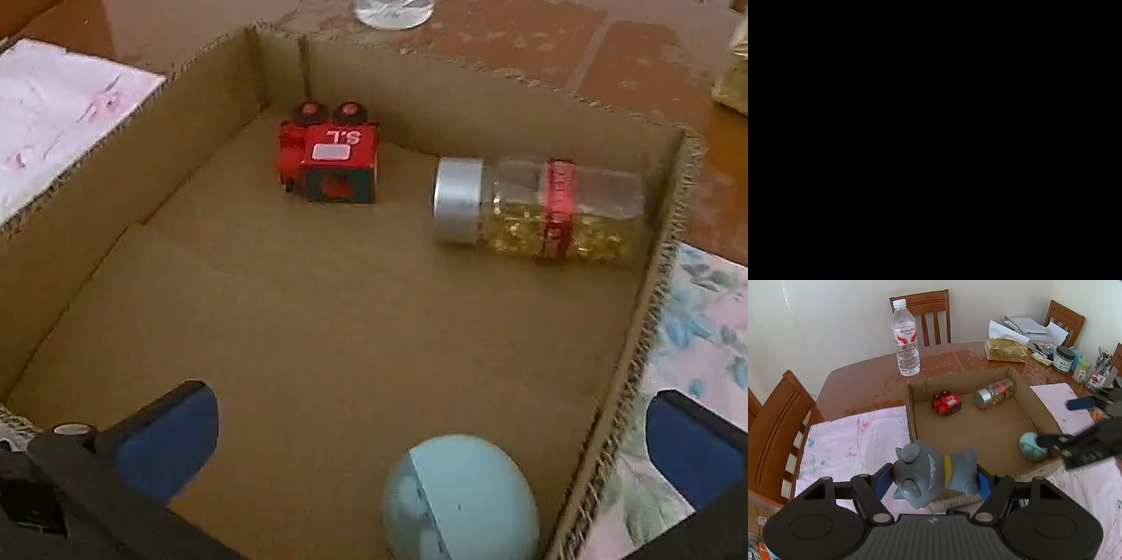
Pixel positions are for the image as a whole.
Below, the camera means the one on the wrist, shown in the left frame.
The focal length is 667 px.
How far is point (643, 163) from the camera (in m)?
0.307
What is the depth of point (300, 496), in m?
0.231
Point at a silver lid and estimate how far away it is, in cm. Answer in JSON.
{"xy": [458, 201], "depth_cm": 28.7}
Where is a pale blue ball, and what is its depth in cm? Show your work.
Position in the image: (462, 506)
Opposite edges: (381, 503), (536, 503)
Span in the image = 536 - 381 = 155 px
True span ~ 5.2 cm
Distance = focal length * true span / span in the image = 667 * 5.2 / 155 = 22.4 cm
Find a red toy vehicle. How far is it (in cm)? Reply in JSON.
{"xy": [328, 162], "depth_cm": 31.5}
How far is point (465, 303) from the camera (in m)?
0.295
